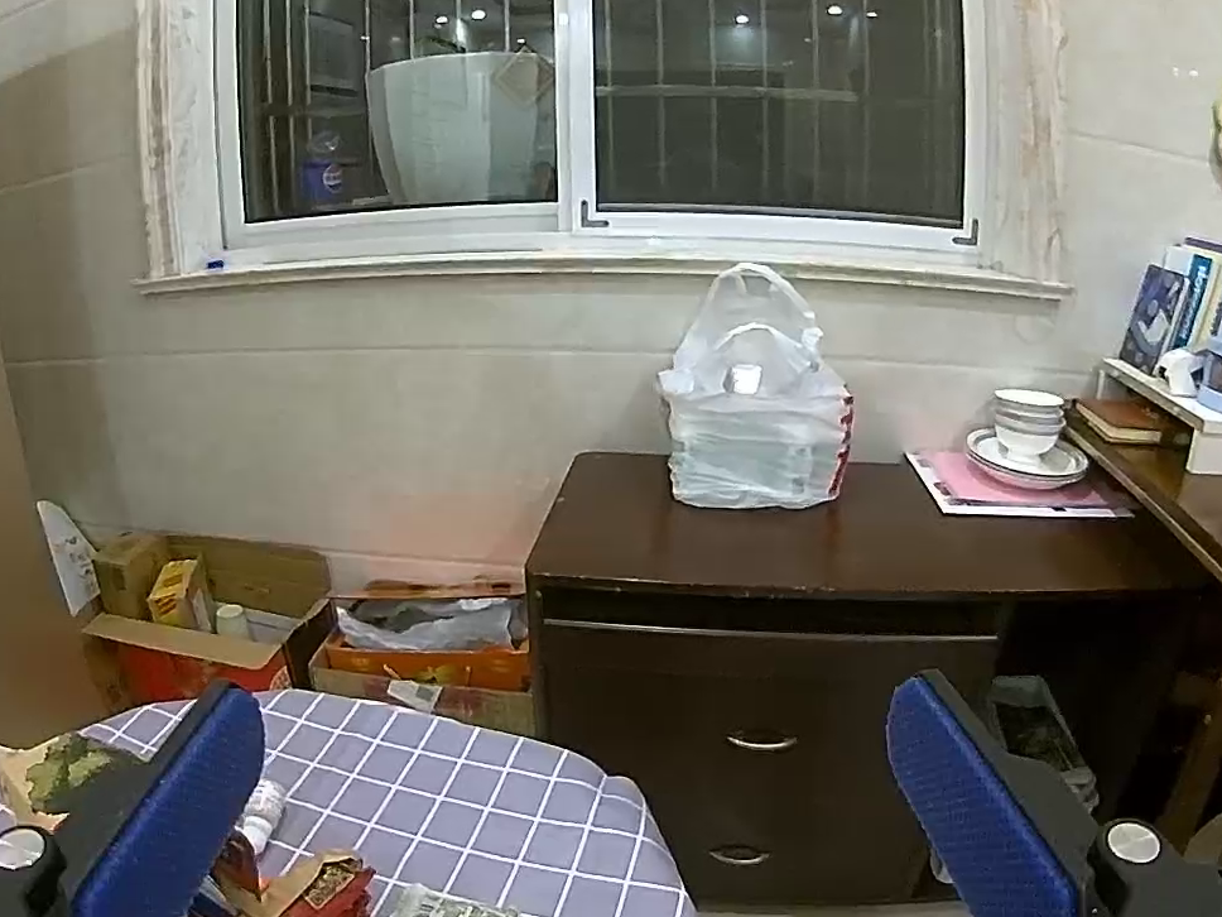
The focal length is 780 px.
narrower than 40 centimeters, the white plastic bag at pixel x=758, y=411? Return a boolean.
true
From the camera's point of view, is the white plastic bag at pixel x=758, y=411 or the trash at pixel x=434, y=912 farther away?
the white plastic bag
